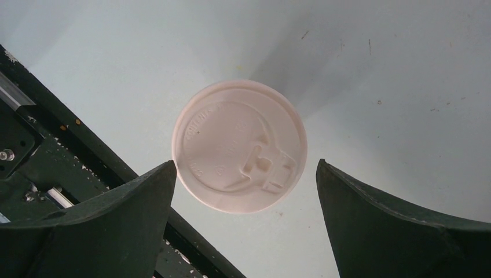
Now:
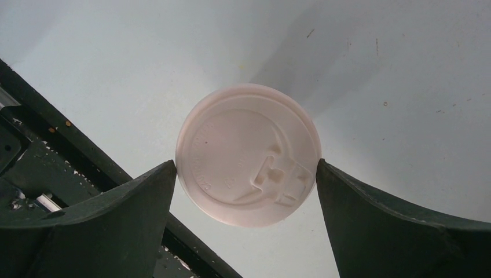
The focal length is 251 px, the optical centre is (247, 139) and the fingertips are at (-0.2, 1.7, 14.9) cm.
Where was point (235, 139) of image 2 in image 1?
[225, 130]
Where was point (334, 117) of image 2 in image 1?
[330, 114]
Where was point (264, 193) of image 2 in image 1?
[252, 180]
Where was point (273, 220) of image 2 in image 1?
[261, 206]
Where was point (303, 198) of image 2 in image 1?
[288, 185]
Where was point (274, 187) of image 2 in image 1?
[262, 175]
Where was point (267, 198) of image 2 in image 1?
[255, 185]
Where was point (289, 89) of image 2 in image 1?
[284, 87]
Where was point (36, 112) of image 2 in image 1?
[49, 110]
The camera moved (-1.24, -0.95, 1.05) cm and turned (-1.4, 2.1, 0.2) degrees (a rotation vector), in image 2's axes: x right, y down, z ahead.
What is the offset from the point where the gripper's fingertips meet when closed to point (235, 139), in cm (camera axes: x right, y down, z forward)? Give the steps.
Match in image 1: (225, 130)
Lens distortion: small
With the camera's turn undone = (225, 130) rotated by (1.4, -2.1, -0.2) degrees = (216, 124)
Shift in x = 216 - 235 = -19 px
Pixels from centre = 216 - 247 = -31 px
Depth = (focal length · move right - pixels from centre · move ahead) / shift = (251 · (-1.24) - (-31) · 1.05) / (-19) = (-311.24 - (-32.55)) / (-19) = -278.69 / (-19) = 14.7 cm
Right of the camera = (x - centre x) · depth / focal length = (235 - 247) · 14.7 / 251 = -0.7 cm
Down from the camera = (y - centre y) · depth / focal length = (139 - 139) · 14.7 / 251 = 0.0 cm
Offset = (right, down, depth) - fingertips = (-0.7, 0.0, 14.7) - (-0.2, 1.7, 14.9) = (-0.5, -1.7, -0.2) cm
Between the fingers? maybe
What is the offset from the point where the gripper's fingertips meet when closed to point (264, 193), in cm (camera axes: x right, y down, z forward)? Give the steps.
Match in image 1: (252, 180)
Lens distortion: small
With the camera's turn undone = (252, 180) rotated by (1.4, -2.1, -0.2) degrees = (243, 174)
Shift in x = 243 - 264 = -21 px
Pixels from centre = 243 - 247 = -4 px
Depth = (focal length · move right - pixels from centre · move ahead) / shift = (251 · (-1.24) - (-4) · 1.05) / (-21) = (-311.24 - (-4.2)) / (-21) = -307.04 / (-21) = 14.6 cm
Right of the camera = (x - centre x) · depth / focal length = (264 - 247) · 14.6 / 251 = 1.0 cm
Down from the camera = (y - centre y) · depth / focal length = (193 - 139) · 14.6 / 251 = 3.1 cm
Offset = (right, down, depth) - fingertips = (1.0, 3.1, 14.6) - (-0.2, 1.7, 14.9) = (1.2, 1.4, -0.3) cm
Between the fingers? yes
